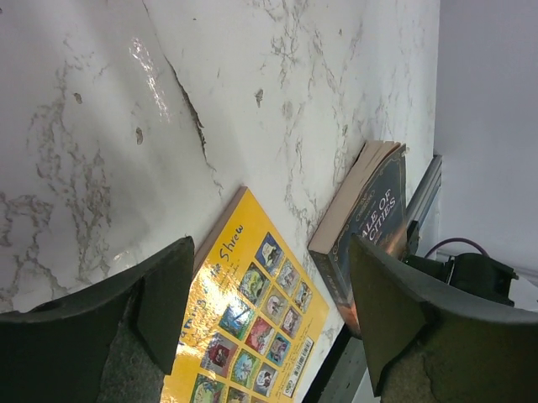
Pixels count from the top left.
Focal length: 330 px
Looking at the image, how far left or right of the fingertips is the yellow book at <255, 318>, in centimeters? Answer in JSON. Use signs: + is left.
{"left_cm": 1}
